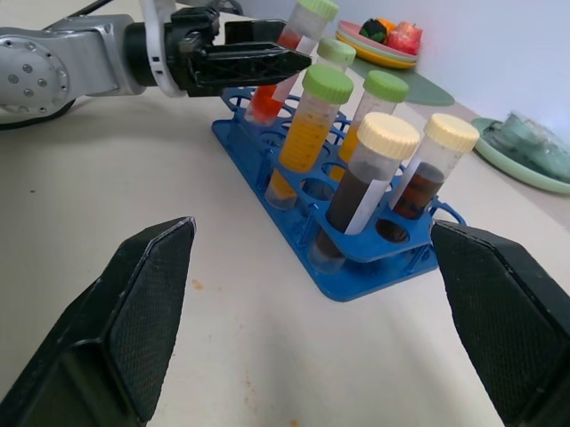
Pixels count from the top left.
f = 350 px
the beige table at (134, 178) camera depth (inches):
11
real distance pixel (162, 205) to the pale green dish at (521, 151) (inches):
20
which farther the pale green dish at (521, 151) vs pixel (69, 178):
pale green dish at (521, 151)
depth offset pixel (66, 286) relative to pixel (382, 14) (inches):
-25
